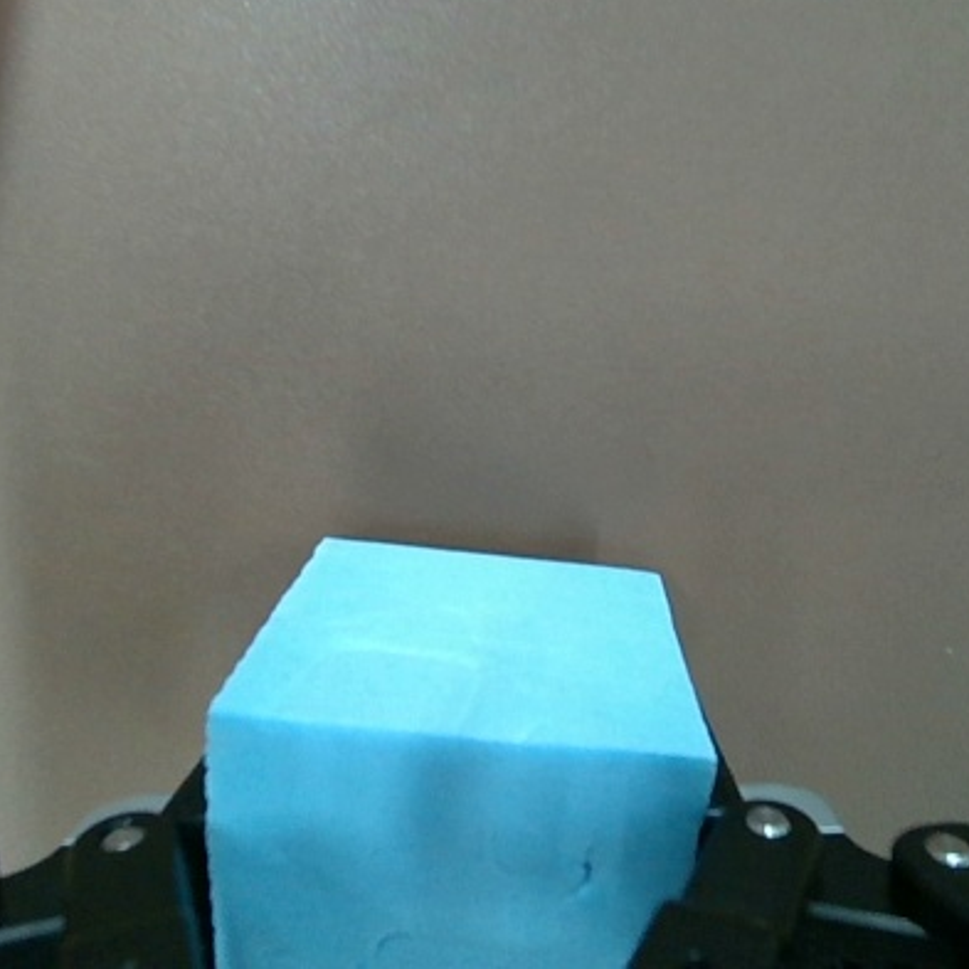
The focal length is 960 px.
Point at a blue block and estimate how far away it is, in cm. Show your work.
Location: (459, 753)
Endpoints: (208, 754), (713, 754)
Size in the image = 713 - 208 = 505 px
Real size ~ 6.0 cm
Distance from the camera = focal length * real size / size in the image = 960 * 6.0 / 505 = 11.4 cm
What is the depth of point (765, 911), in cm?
9.1
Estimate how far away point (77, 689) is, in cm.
18.2
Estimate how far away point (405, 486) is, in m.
0.175
